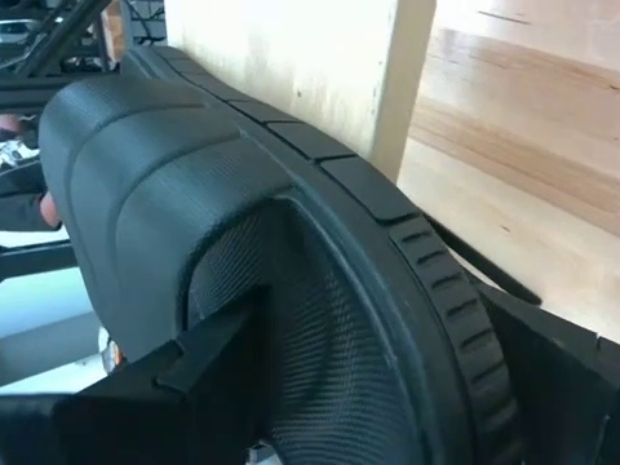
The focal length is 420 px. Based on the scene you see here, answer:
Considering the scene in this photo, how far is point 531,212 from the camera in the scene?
0.763ft

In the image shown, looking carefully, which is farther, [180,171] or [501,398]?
[180,171]

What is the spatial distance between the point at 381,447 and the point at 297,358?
0.027 meters

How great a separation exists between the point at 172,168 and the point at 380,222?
1.98 inches

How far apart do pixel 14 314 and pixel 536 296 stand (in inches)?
187.75

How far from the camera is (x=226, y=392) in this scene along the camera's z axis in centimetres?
7.6

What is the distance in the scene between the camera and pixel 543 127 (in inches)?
8.50

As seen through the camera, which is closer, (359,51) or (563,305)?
(359,51)

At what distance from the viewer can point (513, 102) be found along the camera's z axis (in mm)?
228

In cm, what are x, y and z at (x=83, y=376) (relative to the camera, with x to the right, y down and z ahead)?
(-183.0, 116.9, 354.3)

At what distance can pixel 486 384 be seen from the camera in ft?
0.239

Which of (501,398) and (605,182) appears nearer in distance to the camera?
(501,398)

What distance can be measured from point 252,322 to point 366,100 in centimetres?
6.2

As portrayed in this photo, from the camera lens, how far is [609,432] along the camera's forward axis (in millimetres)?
58

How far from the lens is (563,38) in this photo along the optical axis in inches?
7.75

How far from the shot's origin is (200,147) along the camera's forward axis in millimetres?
103

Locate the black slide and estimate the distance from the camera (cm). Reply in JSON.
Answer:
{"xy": [269, 260], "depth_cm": 9.8}

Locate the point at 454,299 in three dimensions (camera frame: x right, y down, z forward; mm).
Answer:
(27, 13, 78)
